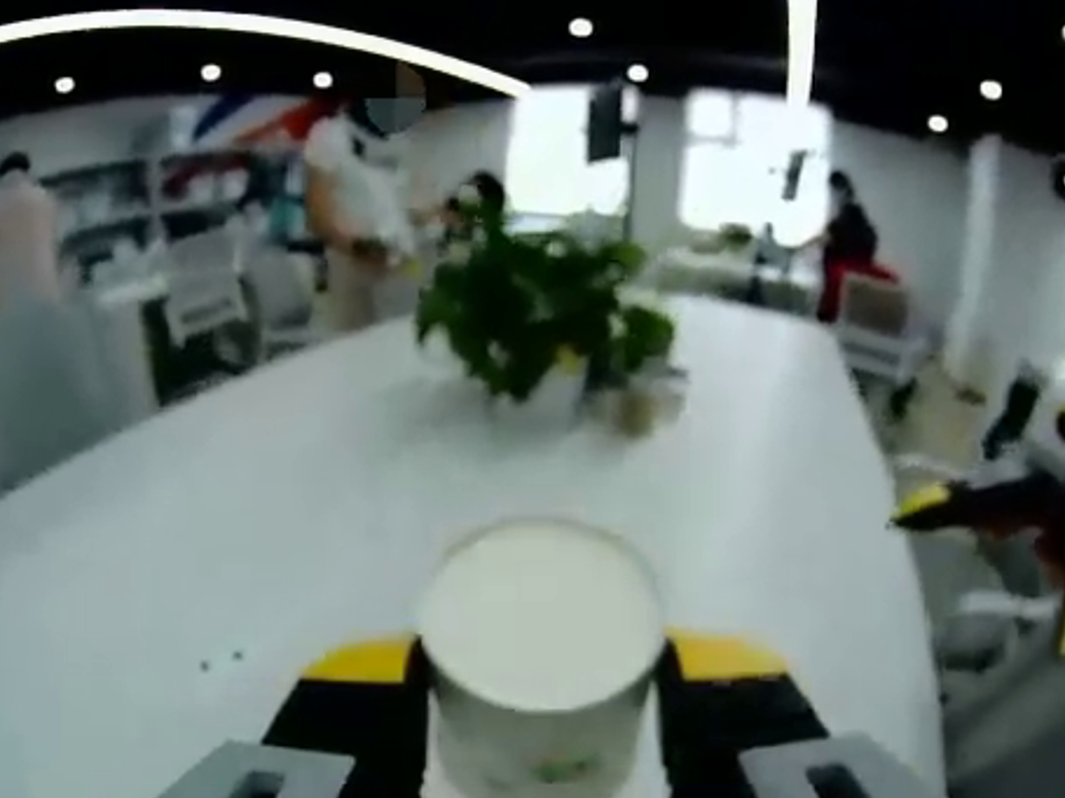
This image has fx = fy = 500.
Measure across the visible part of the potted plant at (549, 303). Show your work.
Actual size ≈ 24.9 cm
Endpoints: (528, 397), (565, 233)
Apparent size = √((565 - 528)² + (397 - 233)²) = 168 px
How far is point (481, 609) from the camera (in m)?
0.101
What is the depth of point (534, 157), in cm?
486.3
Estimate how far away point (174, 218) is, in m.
3.545
